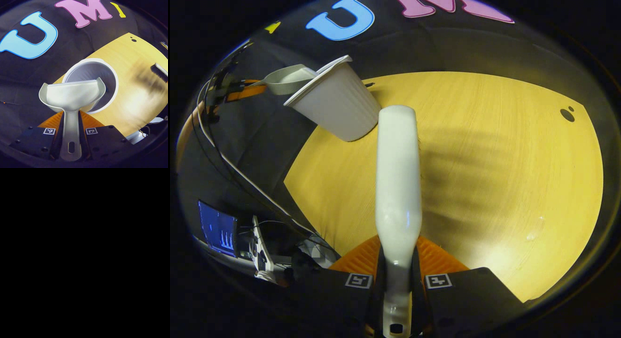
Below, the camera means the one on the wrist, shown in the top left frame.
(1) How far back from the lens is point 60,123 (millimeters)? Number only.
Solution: 89
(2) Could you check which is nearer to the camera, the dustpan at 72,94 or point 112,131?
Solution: point 112,131
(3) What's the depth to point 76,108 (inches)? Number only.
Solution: 6
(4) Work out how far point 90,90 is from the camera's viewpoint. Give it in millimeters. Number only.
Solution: 171
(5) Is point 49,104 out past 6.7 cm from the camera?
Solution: Yes.
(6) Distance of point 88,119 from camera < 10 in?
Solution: Yes.
